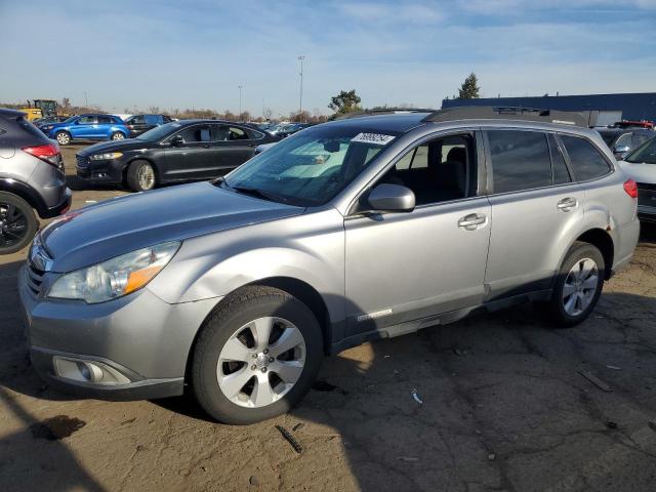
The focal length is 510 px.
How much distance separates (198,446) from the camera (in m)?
2.71

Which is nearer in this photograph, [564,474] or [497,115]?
[564,474]

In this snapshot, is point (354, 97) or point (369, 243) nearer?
point (369, 243)

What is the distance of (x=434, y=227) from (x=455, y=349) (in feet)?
3.88

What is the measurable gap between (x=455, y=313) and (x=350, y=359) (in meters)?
0.83

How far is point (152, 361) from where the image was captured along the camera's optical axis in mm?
2529

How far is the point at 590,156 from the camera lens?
14.4 ft

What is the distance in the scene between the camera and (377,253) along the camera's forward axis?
3.12 m

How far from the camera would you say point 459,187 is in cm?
366

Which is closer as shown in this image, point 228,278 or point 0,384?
point 228,278

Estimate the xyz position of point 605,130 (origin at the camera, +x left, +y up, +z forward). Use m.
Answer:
(-6.34, 2.64, 11.70)

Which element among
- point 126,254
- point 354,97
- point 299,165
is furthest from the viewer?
point 354,97

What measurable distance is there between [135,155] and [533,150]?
862 centimetres

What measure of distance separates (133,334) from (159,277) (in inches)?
11.7

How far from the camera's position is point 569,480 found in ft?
8.34

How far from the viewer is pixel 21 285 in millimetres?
3031

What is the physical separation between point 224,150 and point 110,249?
9126 mm

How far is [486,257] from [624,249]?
1.84m

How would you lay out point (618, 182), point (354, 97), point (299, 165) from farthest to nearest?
point (354, 97) > point (618, 182) > point (299, 165)

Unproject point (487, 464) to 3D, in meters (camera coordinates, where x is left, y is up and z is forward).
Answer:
(-0.82, -1.13, 2.64)

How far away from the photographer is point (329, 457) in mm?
2654

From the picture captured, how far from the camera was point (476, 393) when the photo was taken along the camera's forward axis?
3.35 m

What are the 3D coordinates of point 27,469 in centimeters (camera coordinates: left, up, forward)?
(146, -108, 248)
